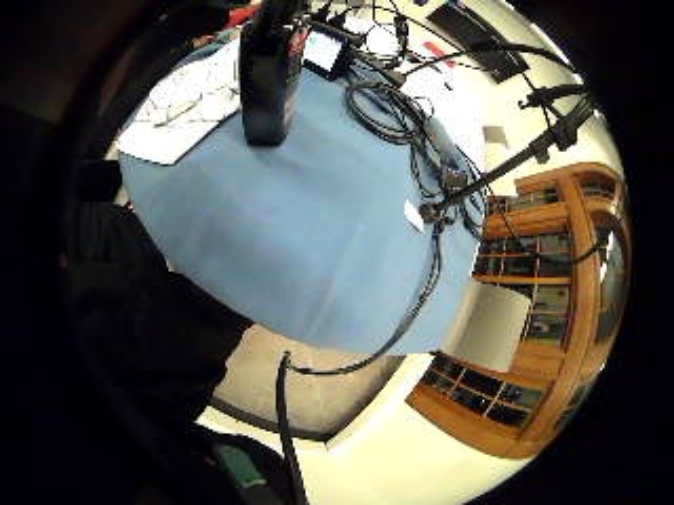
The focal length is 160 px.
(1) the depth at point (x=234, y=226), in centimeters? A rough figure will do. Digits only.
Solution: 16
